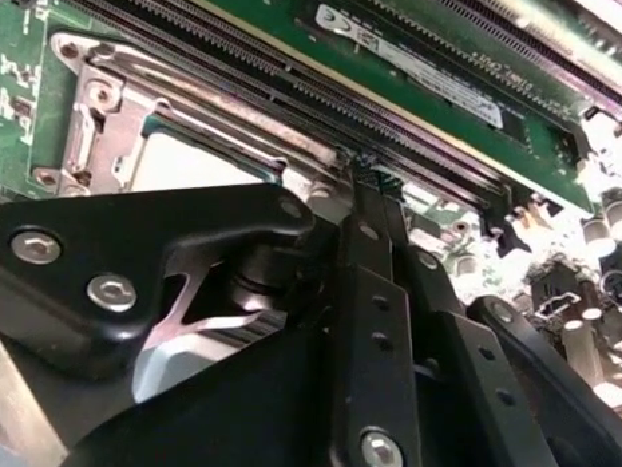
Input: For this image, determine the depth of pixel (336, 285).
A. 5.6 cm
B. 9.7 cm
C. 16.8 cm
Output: B
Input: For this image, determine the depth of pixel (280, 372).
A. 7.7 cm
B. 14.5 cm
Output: A
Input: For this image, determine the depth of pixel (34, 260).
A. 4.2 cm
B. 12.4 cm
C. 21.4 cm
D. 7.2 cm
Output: D
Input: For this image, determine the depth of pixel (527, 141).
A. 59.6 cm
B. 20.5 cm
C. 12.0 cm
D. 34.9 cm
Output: C
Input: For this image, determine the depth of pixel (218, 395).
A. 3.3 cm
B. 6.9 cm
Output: B
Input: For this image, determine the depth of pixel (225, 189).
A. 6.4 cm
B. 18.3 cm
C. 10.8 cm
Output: C
